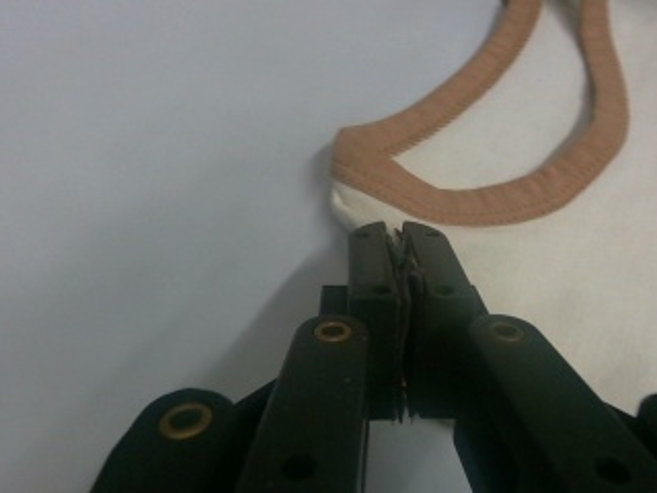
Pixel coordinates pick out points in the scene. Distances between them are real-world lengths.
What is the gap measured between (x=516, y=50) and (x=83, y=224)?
14.2cm

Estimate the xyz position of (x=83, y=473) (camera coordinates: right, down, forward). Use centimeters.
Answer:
(-5.0, 4.6, 9.2)

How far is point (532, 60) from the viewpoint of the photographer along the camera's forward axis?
0.478 feet

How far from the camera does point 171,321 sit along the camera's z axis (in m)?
0.105

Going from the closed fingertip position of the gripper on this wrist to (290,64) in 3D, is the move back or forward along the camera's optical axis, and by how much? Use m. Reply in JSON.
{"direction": "forward", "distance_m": 0.025}

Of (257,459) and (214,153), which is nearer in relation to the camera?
(257,459)

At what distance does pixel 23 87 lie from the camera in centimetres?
12.9

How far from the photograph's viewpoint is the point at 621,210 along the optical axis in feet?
0.406

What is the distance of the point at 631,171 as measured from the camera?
130mm

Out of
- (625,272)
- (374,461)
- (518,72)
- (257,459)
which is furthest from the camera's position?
(518,72)

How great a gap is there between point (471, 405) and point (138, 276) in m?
0.081

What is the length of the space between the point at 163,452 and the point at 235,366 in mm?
48

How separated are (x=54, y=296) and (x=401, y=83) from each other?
0.111m

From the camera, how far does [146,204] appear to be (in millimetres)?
117

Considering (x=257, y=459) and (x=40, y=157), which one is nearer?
(x=257, y=459)

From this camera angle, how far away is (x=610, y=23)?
0.156 m

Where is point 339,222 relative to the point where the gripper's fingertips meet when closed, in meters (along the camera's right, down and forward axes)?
(-0.012, -0.014, 0.004)

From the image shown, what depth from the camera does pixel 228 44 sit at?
0.140 m

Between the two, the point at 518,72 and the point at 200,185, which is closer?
the point at 200,185

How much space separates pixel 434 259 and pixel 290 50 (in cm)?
9.0

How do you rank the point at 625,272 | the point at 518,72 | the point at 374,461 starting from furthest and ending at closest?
1. the point at 518,72
2. the point at 625,272
3. the point at 374,461

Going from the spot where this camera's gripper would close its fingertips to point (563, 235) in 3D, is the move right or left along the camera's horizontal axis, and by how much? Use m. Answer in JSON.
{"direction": "right", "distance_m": 0.049}

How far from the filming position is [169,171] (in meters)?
0.121

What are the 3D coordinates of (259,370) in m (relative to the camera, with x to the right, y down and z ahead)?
(-0.015, 0.028, 0.102)

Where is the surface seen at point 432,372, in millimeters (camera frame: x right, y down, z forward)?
(19, 22, 79)

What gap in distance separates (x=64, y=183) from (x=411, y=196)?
0.090 m

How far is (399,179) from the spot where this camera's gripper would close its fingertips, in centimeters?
2.8
